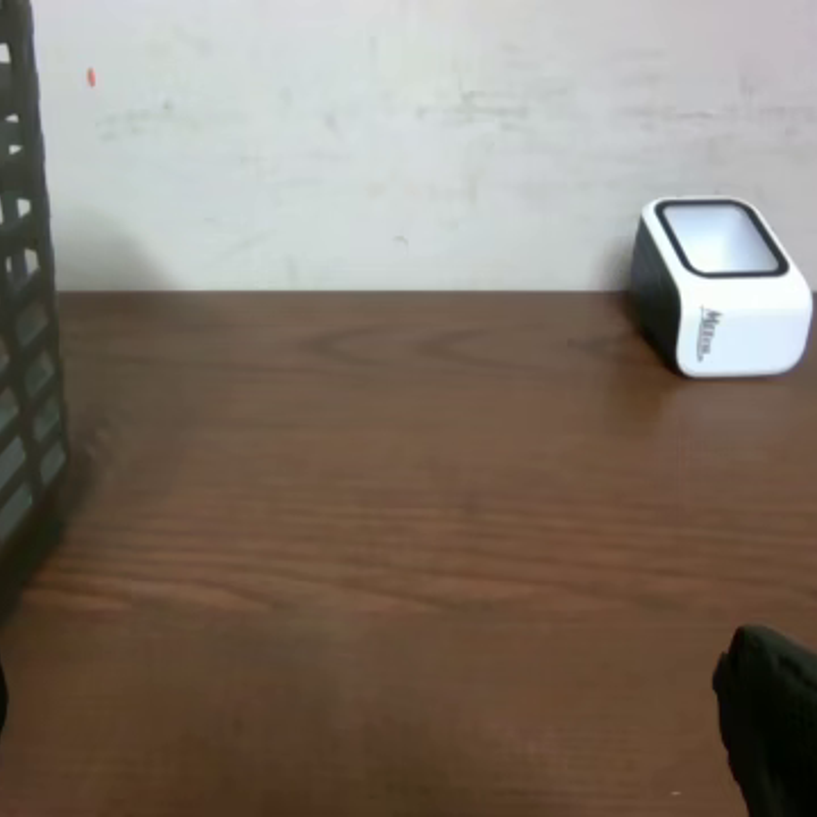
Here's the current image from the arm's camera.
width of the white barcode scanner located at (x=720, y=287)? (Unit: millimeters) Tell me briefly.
116 millimeters
